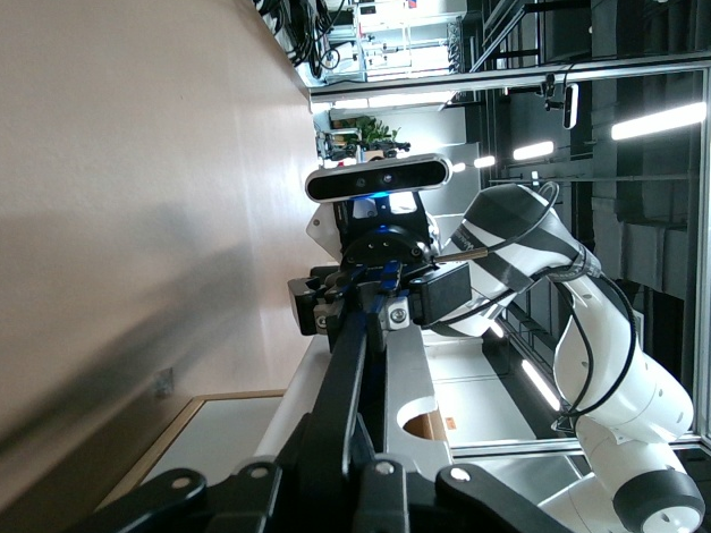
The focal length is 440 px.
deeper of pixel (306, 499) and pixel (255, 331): Pixel (255, 331).
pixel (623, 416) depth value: 20.6 inches.
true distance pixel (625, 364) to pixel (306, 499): 20.1 inches.
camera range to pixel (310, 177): 11.6 inches.
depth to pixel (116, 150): 12.1 inches.
